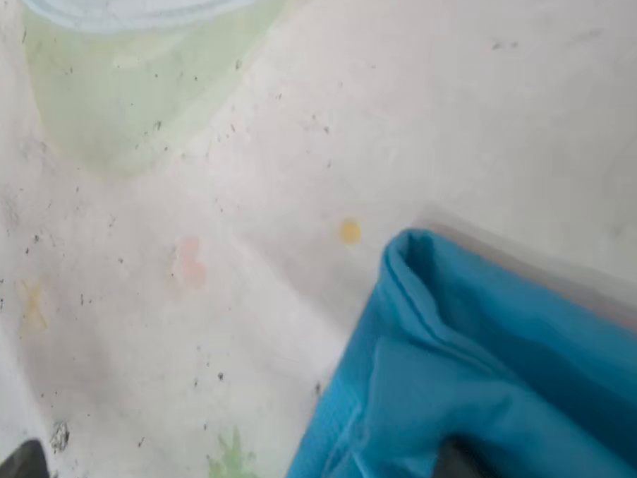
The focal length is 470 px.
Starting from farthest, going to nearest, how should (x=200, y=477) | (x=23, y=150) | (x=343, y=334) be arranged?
(x=23, y=150)
(x=200, y=477)
(x=343, y=334)

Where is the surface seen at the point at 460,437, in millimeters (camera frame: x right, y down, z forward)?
(24, 33, 93)

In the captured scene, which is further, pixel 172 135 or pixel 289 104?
pixel 172 135

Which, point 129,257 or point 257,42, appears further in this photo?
point 129,257

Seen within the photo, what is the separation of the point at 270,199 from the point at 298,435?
59 mm

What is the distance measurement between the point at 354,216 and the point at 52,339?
0.16 meters

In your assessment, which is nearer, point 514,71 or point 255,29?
point 514,71

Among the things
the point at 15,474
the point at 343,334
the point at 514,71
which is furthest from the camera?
the point at 343,334

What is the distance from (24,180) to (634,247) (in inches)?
9.66

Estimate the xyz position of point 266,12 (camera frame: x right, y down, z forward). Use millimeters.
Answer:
(-16, -62, 134)

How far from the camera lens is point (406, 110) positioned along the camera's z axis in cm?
11.2

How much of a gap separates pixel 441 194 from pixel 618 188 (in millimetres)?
30

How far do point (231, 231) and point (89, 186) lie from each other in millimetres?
86

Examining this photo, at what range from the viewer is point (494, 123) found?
10.2cm

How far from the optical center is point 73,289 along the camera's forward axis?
0.20m

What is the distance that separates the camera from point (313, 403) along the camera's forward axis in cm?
12.8

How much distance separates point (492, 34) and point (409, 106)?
21 millimetres

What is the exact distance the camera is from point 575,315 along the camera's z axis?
3.65 inches

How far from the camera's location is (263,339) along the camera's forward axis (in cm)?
13.7

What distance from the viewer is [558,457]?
0.279 feet

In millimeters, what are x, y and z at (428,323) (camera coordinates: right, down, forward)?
(21, 15, 100)

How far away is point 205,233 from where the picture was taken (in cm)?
15.0

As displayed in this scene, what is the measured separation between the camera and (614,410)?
87mm
